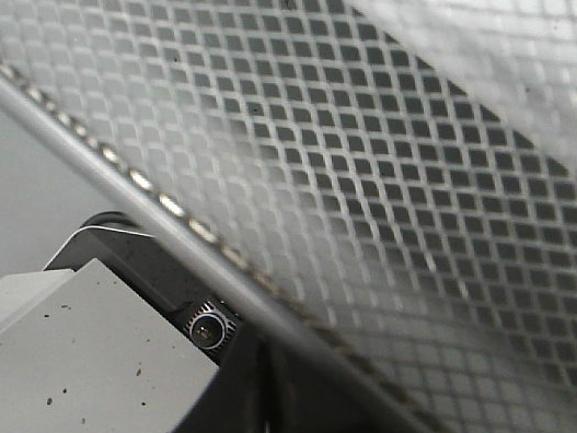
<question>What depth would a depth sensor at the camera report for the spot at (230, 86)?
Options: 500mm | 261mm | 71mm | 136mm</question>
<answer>136mm</answer>
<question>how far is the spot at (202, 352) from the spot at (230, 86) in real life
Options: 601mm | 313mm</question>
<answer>601mm</answer>
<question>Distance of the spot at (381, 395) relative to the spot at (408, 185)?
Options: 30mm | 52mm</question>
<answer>52mm</answer>
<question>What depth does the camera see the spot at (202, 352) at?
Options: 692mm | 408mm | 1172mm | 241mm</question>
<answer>692mm</answer>
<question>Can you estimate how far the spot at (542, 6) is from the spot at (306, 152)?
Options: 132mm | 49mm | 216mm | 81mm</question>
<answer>81mm</answer>
